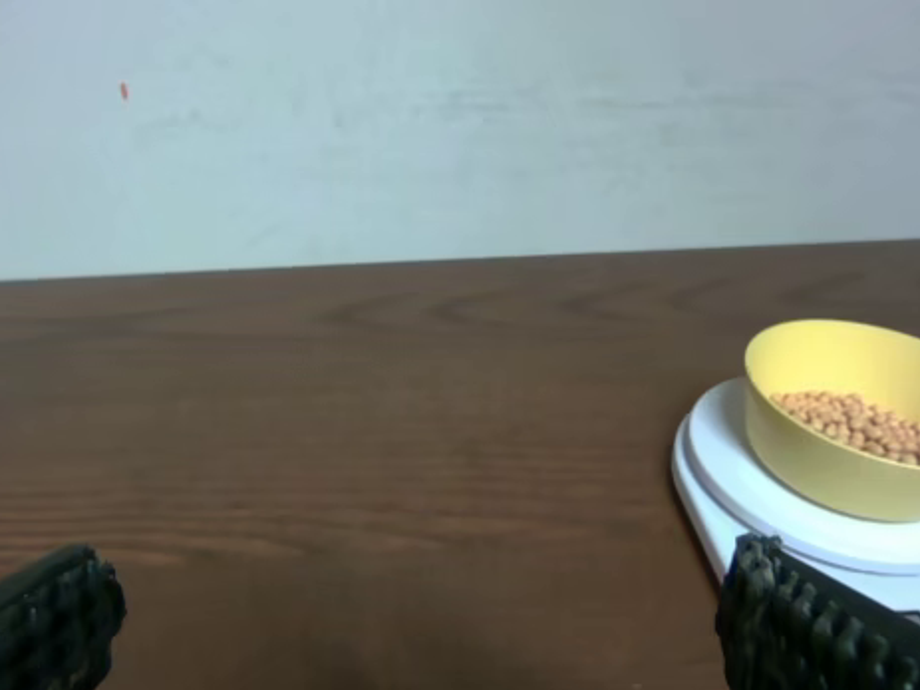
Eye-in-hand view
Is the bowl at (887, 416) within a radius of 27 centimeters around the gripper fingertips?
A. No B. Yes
A
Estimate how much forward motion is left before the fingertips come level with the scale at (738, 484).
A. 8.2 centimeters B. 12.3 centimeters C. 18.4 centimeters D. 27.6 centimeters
C
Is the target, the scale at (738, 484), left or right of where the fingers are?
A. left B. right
B
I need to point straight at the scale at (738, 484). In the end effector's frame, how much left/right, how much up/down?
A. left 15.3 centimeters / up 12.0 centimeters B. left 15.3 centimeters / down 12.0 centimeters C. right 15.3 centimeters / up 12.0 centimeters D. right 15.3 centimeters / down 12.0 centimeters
D
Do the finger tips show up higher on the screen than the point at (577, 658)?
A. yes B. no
A
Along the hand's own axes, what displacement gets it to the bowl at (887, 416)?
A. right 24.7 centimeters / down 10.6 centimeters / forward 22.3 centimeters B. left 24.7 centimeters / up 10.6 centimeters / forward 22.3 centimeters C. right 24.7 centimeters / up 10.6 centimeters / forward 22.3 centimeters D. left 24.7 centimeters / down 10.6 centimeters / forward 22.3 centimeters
A
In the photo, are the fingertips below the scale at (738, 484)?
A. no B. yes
B
